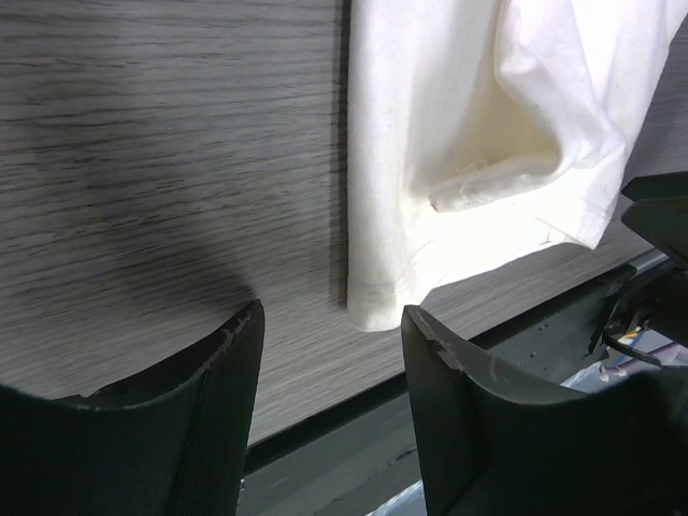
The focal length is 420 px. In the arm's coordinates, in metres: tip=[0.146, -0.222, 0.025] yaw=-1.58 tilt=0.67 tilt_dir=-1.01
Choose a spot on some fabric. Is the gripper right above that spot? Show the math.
Fabric: pixel (498, 112)
Going straight down, the gripper lands at: (311, 290)
Offset right in the image: about 0.072 m
Offset up in the image: about 0.061 m
Image right, in the arm's axes = (cos(yaw), sin(yaw)) = (cos(-1.58), sin(-1.58)) = (-0.009, -1.000)
Image up, in the arm's axes = (-sin(yaw), cos(yaw)) = (1.000, -0.009)
Move = offset right * image right + offset up * image up = 0.072 * (-0.009, -1.000) + 0.061 * (1.000, -0.009) = (0.060, -0.073) m
New position = tip + move = (0.146, -0.222) + (0.060, -0.073) = (0.206, -0.295) m
Length of the move = sqrt(0.060^2 + (-0.073)^2) = 0.094 m
Lined up (within 0.02 m)? 0.094 >= 0.02, so no
